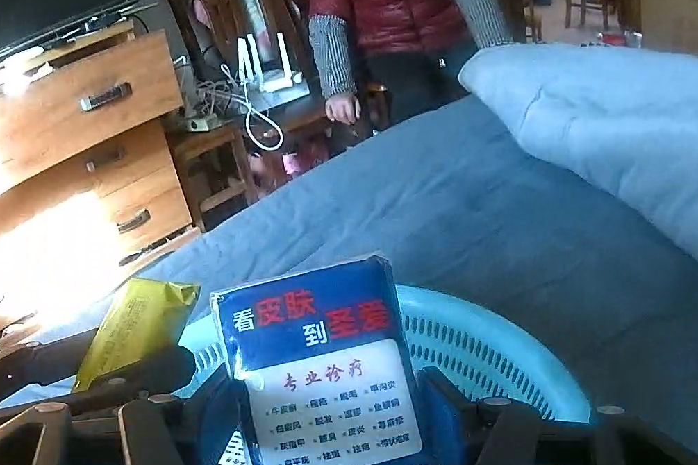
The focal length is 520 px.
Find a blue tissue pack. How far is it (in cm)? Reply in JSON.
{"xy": [333, 395], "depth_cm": 12.8}
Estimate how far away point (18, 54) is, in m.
1.094
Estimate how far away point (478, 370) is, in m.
0.403
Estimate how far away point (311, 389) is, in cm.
12.9
